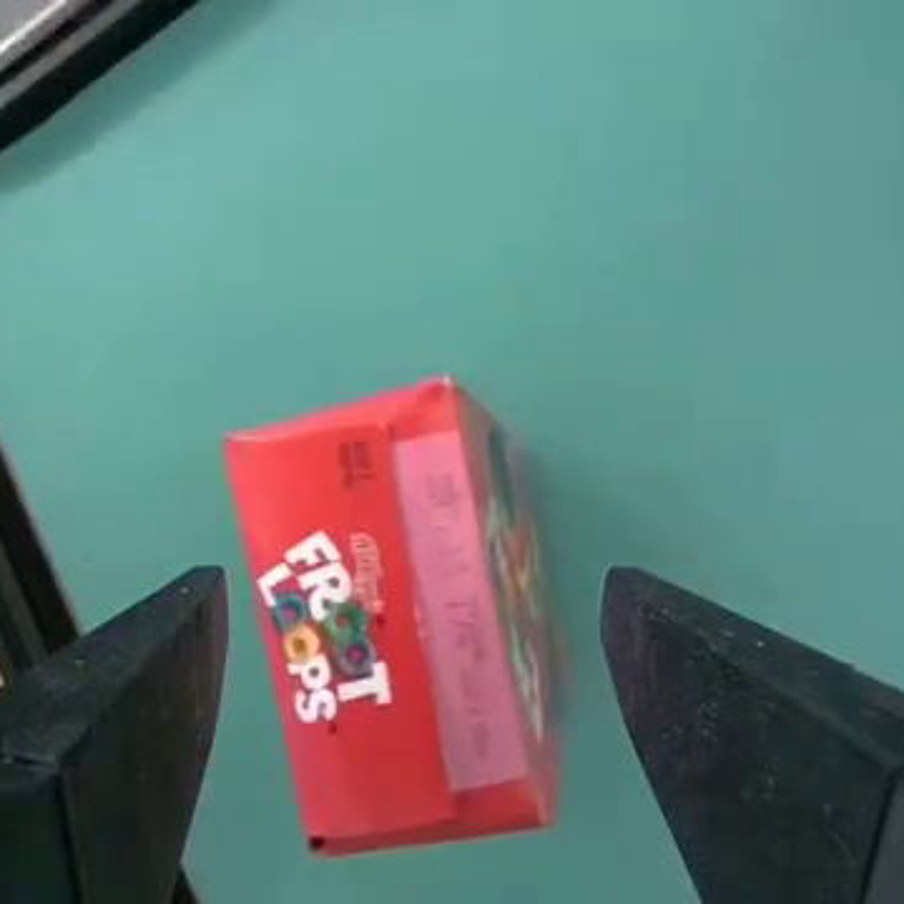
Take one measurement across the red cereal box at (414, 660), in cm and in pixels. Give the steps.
Actual span ≈ 7.3 cm
Opposite edges: (360, 401), (453, 841)
Span in pixels = √((453 − 360)² + (841 − 401)²) = 450 px
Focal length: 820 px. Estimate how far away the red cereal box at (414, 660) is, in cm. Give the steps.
Distance = focal length × actual span / span in pixels = 820 × 7.3 / 450 = 13.3 cm
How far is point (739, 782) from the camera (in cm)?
7.6
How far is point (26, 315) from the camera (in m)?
0.292
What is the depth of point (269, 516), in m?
0.142
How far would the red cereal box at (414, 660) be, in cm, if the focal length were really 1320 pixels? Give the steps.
Distance = focal length × actual span / span in pixels = 1320 × 7.3 / 450 = 21.4 cm
